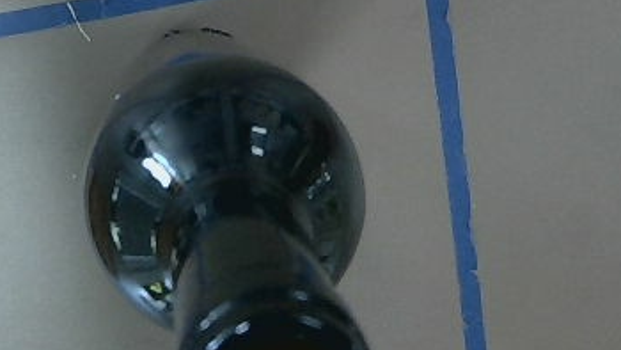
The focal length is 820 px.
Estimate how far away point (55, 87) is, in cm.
35.7
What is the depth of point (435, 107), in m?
0.368
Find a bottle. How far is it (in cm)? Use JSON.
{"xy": [222, 175], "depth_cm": 18.4}
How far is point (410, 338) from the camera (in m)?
0.386
